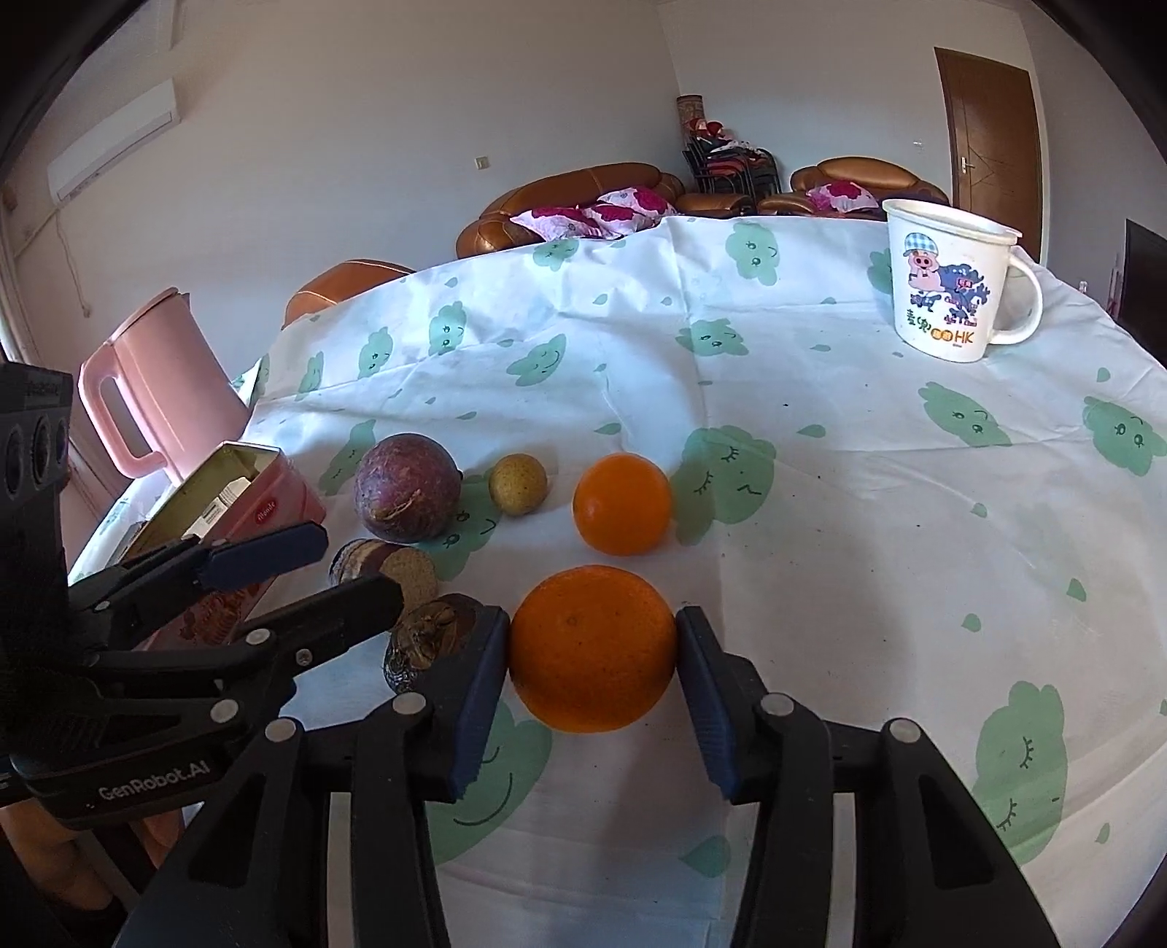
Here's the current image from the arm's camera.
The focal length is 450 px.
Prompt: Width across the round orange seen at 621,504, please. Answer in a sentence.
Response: The round orange seen at 621,504 has a width of 1.4 inches.

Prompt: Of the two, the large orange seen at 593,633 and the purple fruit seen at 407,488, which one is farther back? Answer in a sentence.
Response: Of the pair the large orange seen at 593,633 and the purple fruit seen at 407,488, the one farther out is the purple fruit.

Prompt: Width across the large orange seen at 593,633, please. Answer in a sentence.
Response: Width-wise, the large orange seen at 593,633 comes in at 1.6 inches.

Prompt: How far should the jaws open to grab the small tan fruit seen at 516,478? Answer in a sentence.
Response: For the small tan fruit seen at 516,478, the width is 1.0 inches.

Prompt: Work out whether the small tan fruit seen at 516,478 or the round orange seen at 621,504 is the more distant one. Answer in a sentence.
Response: In terms of distance to the camera, between the small tan fruit seen at 516,478 and the round orange seen at 621,504 the larger belongs to the small tan fruit.

